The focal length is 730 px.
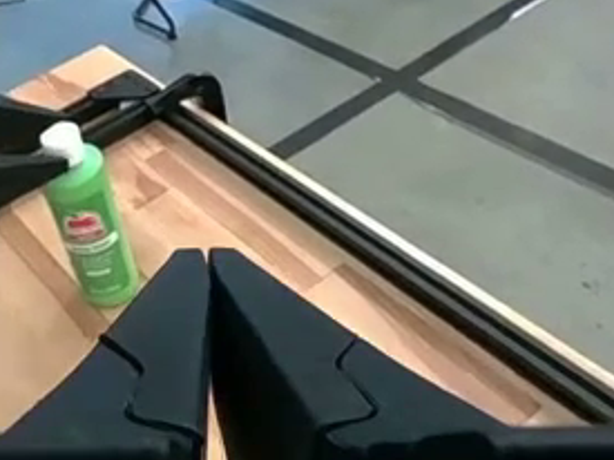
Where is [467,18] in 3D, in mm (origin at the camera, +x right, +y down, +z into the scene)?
(510, -691, 2471)

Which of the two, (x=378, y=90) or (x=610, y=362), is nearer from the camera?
(x=610, y=362)

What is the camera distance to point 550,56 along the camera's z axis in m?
2.294

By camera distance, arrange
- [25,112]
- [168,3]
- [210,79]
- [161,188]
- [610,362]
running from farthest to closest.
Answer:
[168,3]
[610,362]
[210,79]
[161,188]
[25,112]

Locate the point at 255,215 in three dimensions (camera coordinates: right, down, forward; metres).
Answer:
(-0.048, -0.013, 0.651)

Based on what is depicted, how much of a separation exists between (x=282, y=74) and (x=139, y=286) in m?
1.825

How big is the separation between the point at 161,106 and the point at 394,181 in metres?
1.250

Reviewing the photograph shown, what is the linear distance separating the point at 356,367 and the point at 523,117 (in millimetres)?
2124

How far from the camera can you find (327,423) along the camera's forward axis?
6.4 centimetres

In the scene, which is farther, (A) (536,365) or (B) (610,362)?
(B) (610,362)

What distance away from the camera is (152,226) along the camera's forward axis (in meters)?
0.647

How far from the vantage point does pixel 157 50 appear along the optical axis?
250.3 cm

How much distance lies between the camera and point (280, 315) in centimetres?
8.4

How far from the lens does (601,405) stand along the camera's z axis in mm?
502

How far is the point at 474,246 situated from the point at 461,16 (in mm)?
1031

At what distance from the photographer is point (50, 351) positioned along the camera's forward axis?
554 millimetres

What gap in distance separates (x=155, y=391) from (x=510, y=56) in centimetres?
238.7

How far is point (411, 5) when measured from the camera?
2573 mm

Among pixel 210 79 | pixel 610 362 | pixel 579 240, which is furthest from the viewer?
pixel 579 240

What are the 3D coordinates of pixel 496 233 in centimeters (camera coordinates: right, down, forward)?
(42.0, 0.2, 180.3)

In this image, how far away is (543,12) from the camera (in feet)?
8.088

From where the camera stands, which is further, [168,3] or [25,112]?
[168,3]

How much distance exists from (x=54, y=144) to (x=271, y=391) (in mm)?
450
